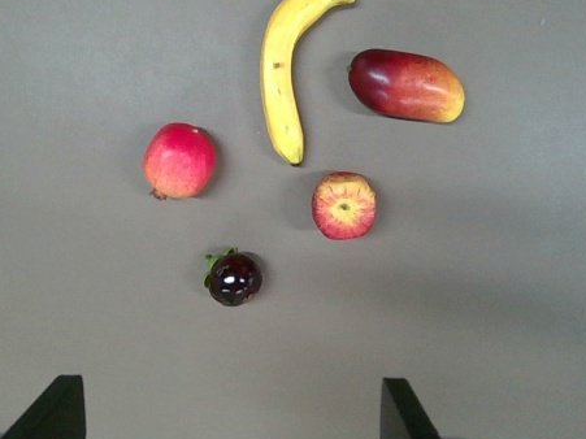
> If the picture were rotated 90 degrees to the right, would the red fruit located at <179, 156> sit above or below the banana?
above
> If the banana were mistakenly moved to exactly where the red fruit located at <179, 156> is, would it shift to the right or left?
left
